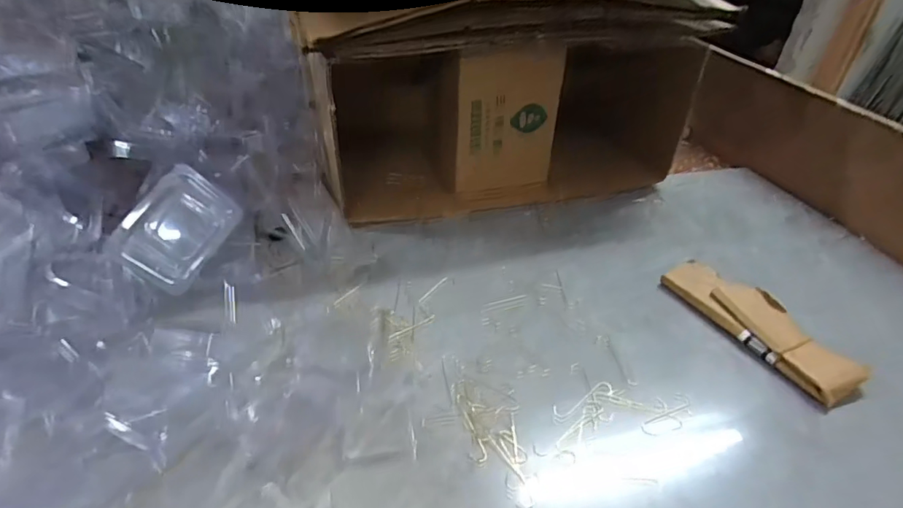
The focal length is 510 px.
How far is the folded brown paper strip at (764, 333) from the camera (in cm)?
53.2
